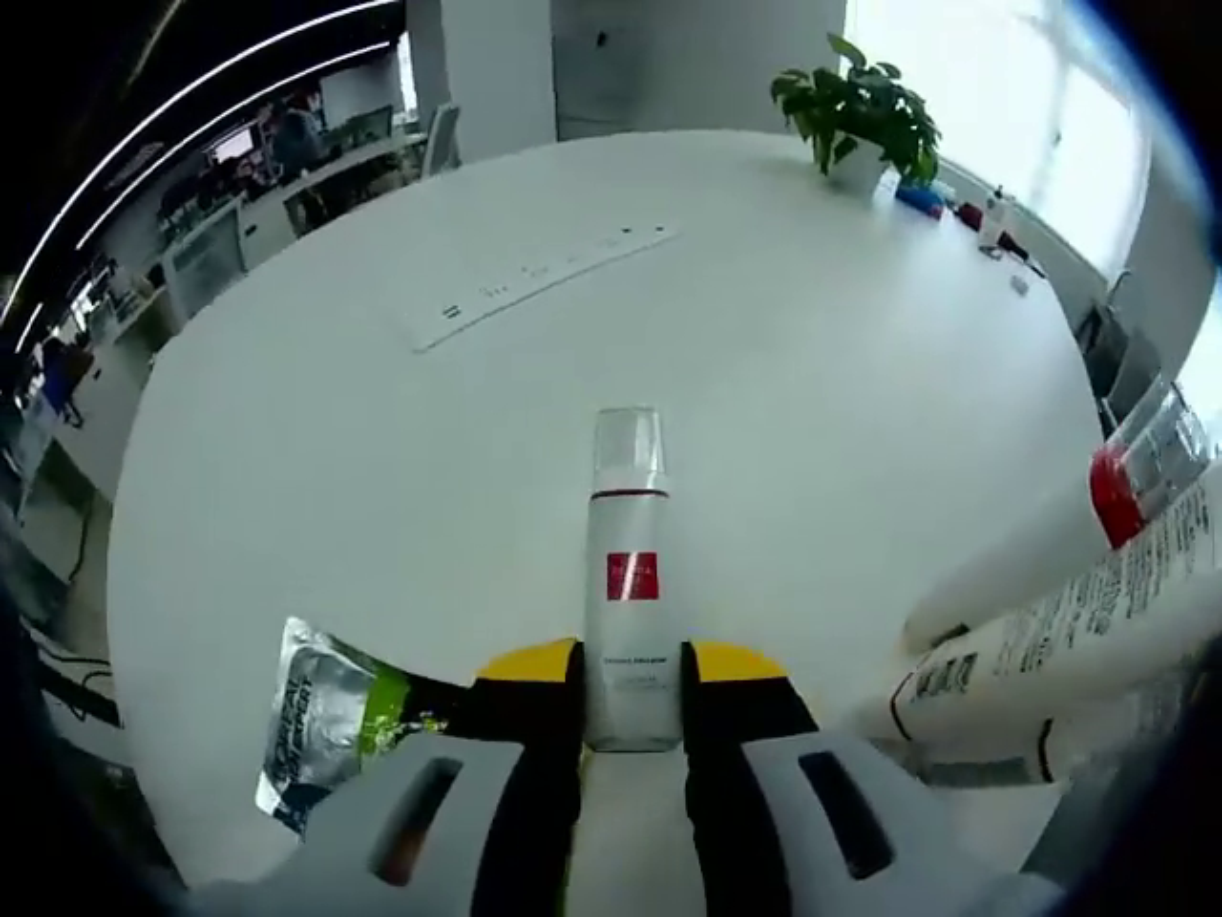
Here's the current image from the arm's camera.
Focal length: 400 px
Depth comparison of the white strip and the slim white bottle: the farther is the white strip.
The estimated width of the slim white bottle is 22 mm.
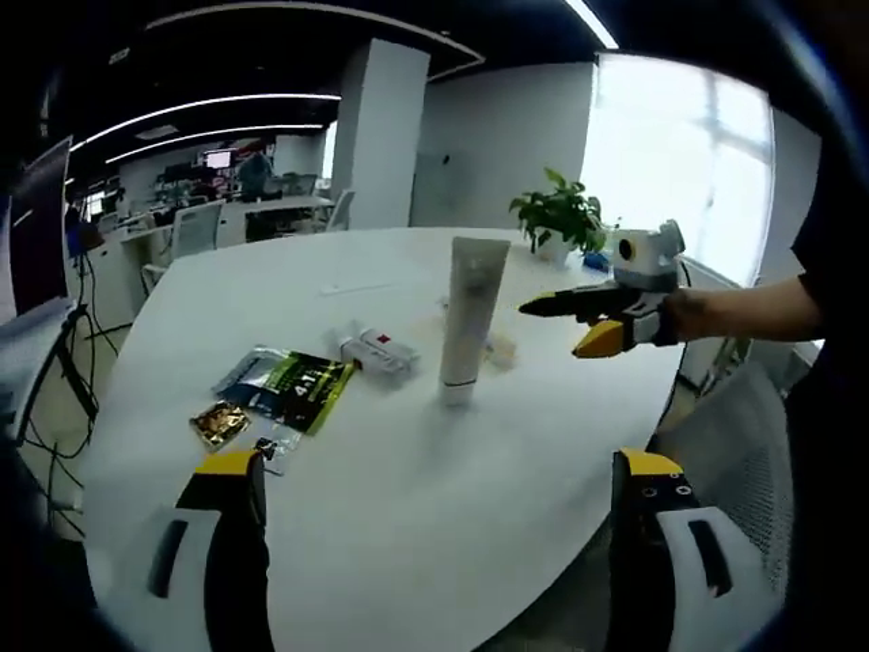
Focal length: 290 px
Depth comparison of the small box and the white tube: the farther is the small box.
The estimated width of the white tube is 45 mm.
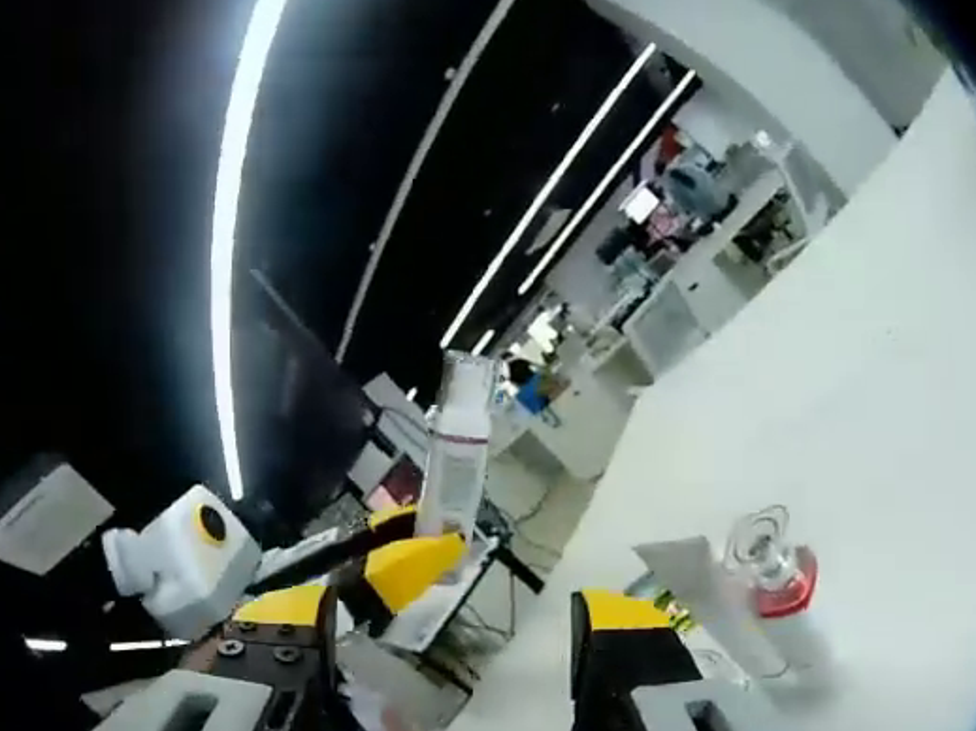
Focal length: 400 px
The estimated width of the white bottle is 28 mm.
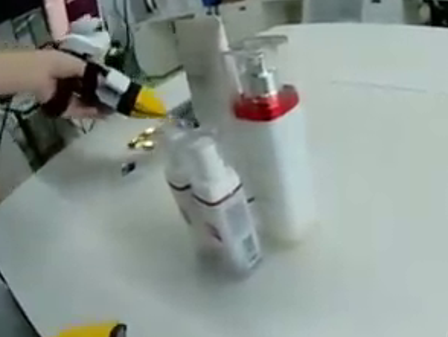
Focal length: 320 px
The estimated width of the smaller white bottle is 37 mm.
